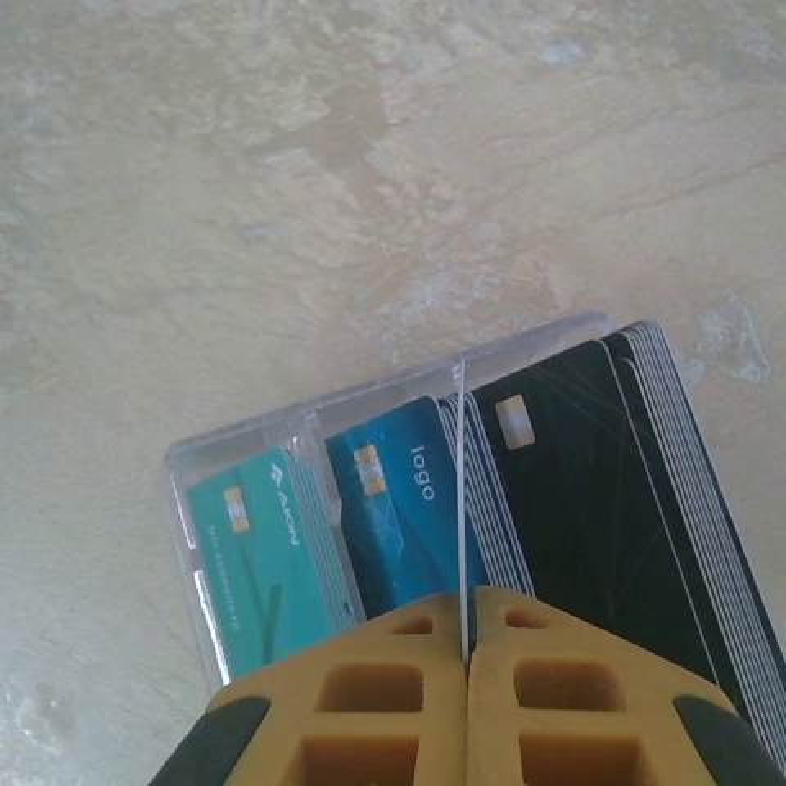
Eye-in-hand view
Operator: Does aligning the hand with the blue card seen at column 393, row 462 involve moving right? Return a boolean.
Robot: false
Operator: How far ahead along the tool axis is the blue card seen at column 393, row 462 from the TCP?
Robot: 5 centimetres
